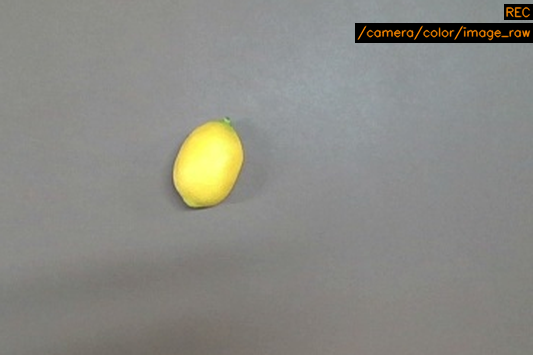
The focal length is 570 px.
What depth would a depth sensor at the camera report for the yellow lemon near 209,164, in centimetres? 52.9
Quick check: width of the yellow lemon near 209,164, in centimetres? 7.5
